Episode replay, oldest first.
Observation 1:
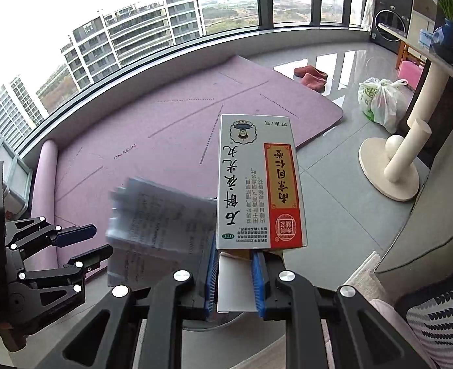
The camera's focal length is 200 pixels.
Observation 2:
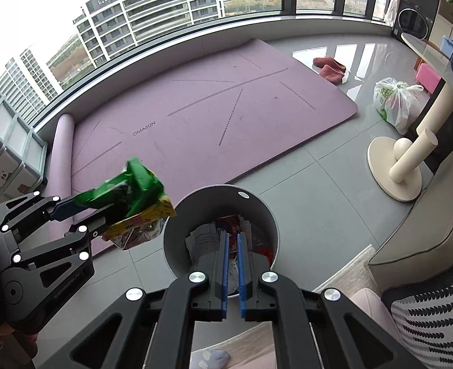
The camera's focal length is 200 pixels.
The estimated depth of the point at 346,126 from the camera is 80.2 cm.
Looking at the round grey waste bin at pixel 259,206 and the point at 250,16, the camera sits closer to the round grey waste bin at pixel 259,206.
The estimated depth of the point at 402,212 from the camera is 57.7 cm.
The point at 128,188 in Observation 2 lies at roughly 16.9 cm from the camera.
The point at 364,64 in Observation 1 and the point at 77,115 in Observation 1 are 235.8 cm apart.
